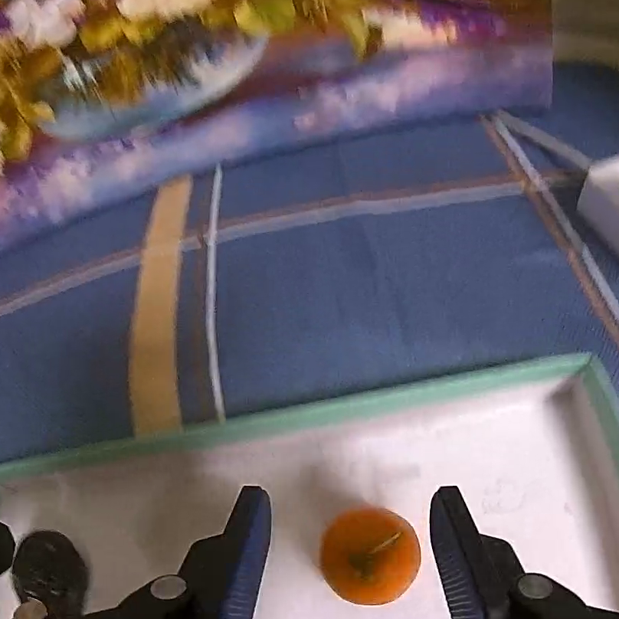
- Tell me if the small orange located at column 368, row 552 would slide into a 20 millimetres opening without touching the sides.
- no
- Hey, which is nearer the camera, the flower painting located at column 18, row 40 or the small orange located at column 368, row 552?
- It looks like the small orange is nearer.
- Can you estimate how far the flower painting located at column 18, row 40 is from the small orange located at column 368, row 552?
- It's about 0.355 metres.
